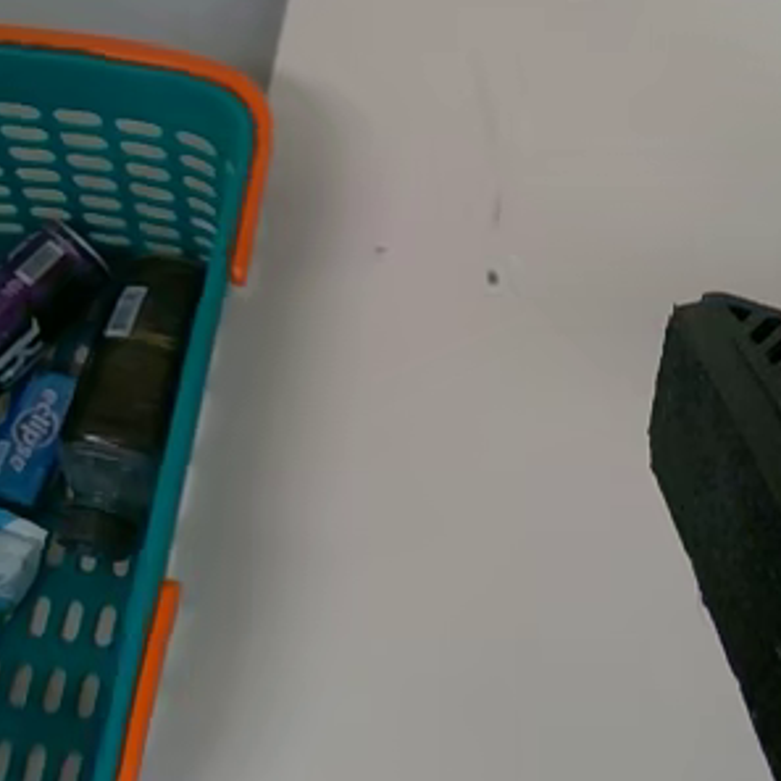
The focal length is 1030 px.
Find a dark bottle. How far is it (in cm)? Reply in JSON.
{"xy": [114, 432], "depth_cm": 52.7}
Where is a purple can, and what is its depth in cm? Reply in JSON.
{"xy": [38, 293], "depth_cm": 57.7}
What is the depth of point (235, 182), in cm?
45.3
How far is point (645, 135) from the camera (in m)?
0.54
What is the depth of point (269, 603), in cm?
42.6
